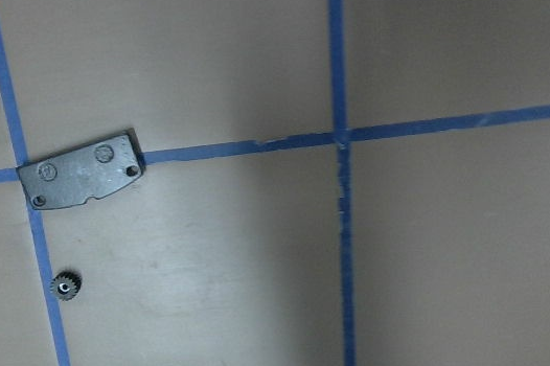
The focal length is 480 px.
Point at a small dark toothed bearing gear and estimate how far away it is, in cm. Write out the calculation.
Position in the image: (66, 286)
Edge pixels: (65, 271), (65, 299)
Apparent size = 299 − 271 = 28 px
Physical size ≈ 2.2 cm
Depth = focal length × physical size ÷ apparent size = 480 × 2.2 ÷ 28 = 37.7 cm
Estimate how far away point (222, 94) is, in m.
0.35
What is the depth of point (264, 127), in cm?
35.9
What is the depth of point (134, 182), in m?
0.37
